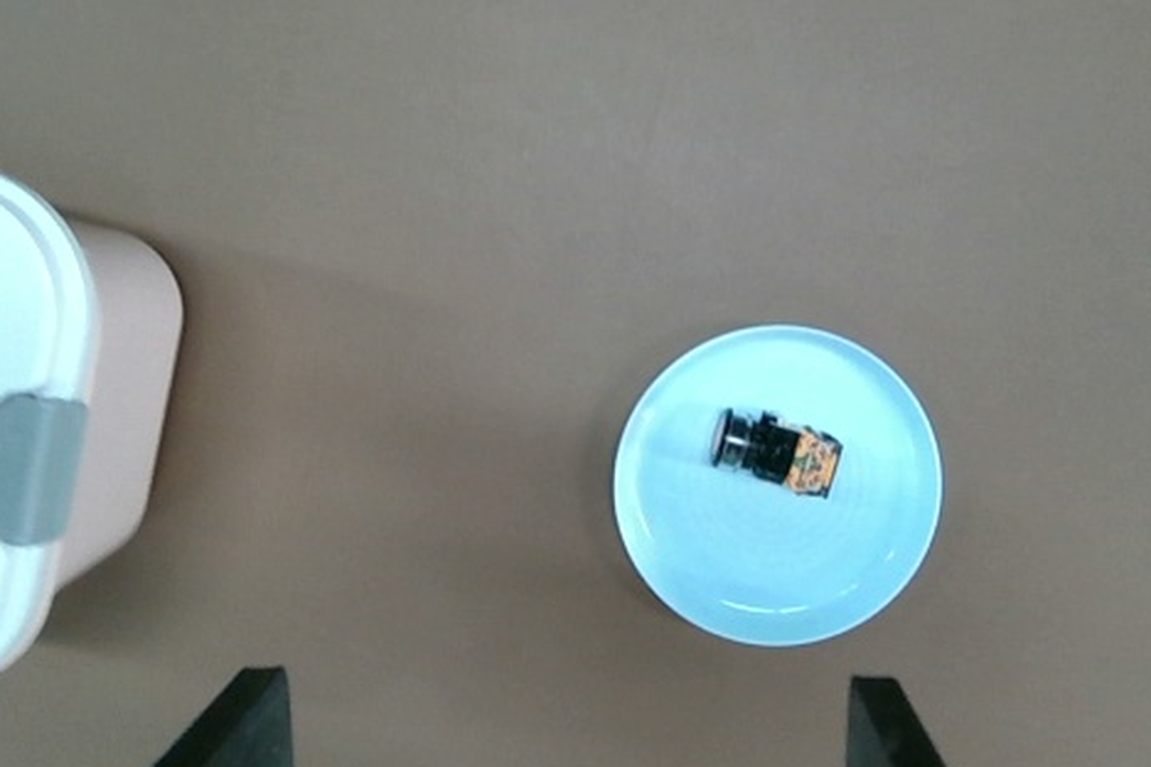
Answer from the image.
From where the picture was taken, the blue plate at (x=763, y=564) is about 22.0 in away.
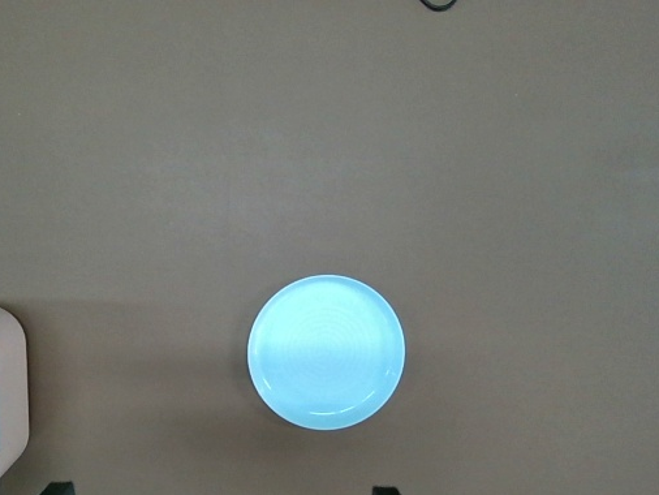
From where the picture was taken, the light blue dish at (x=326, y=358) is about 24.0 in away.
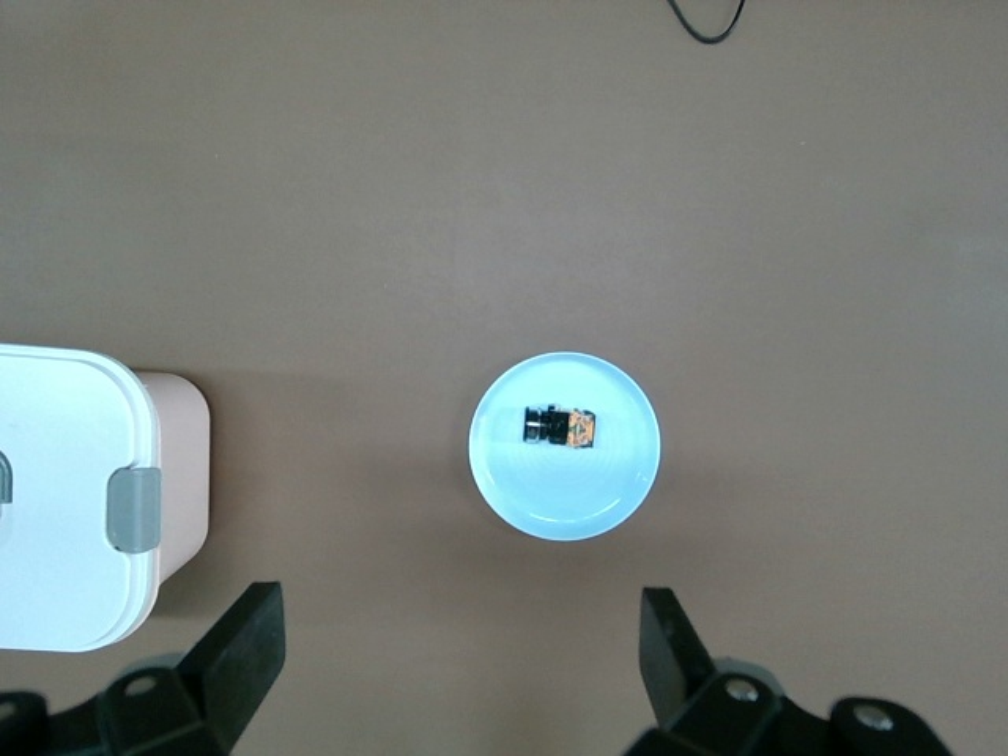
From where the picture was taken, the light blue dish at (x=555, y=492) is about 24.0 in away.
